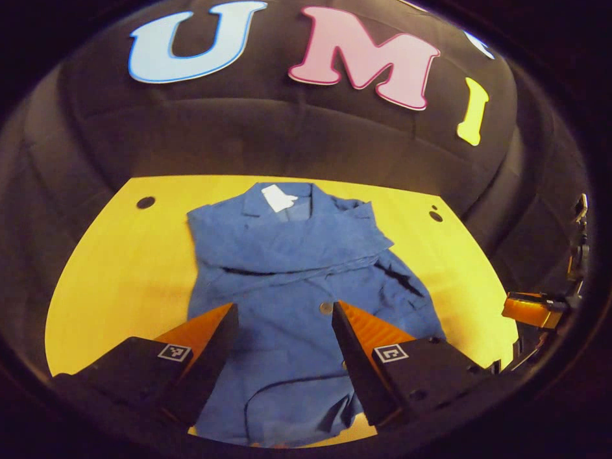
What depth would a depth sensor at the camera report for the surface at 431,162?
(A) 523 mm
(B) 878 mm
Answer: (A)
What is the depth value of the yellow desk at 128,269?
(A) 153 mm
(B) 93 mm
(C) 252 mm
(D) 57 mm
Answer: (C)
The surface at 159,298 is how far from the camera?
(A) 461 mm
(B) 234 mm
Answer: (B)
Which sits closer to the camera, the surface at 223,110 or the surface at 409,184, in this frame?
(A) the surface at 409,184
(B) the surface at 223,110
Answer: (B)
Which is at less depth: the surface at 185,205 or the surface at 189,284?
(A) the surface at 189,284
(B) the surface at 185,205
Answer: (A)
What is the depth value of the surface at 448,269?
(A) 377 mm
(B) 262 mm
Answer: (A)
